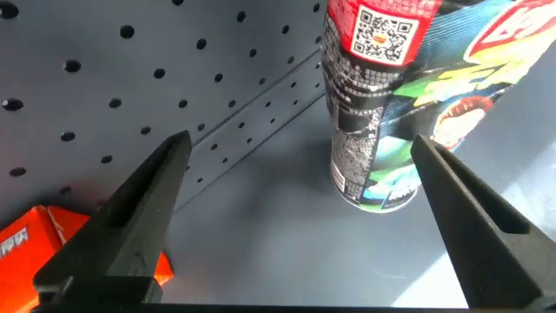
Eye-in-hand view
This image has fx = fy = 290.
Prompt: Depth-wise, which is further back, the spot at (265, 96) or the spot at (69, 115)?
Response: The spot at (265, 96).

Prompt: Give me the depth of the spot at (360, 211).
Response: 0.212 m.

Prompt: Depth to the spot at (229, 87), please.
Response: 0.173 m.

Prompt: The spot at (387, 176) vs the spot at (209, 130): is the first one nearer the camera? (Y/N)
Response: Y.

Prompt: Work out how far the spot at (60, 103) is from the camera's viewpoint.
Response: 0.114 m.

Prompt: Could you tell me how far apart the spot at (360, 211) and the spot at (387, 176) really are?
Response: 0.063 m.

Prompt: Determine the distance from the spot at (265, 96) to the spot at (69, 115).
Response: 0.117 m.

